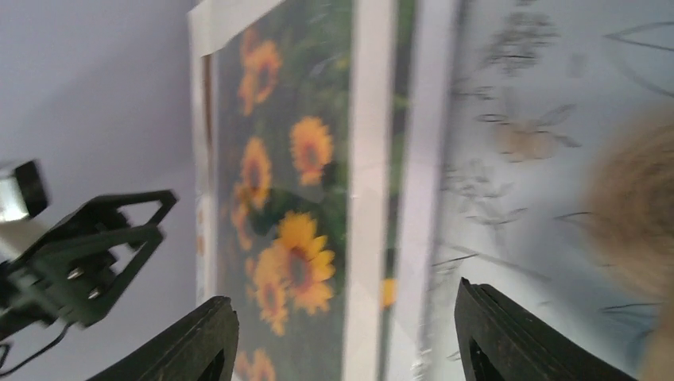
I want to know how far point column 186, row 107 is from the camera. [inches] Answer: 18.6
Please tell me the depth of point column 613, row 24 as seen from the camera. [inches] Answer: 3.1
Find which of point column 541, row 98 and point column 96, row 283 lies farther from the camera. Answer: point column 96, row 283
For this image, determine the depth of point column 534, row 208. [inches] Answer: 3.7
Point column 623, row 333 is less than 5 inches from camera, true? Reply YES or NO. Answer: YES
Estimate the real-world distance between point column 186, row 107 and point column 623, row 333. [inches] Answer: 19.9
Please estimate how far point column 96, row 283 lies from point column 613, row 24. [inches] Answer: 12.9
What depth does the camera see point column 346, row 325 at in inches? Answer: 6.7
